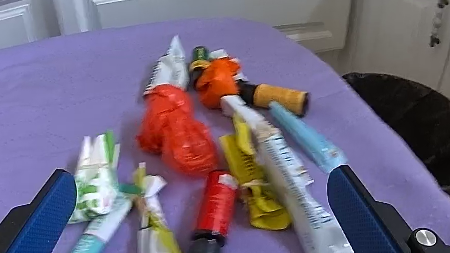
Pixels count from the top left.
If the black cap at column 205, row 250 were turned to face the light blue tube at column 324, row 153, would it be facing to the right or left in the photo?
right

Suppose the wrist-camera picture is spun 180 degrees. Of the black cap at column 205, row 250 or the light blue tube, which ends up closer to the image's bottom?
the light blue tube

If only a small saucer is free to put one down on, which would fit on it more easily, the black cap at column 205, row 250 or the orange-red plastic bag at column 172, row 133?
the black cap

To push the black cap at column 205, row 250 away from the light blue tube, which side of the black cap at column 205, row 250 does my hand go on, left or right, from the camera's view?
right

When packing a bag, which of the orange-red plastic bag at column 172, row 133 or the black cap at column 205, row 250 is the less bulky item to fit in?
the black cap

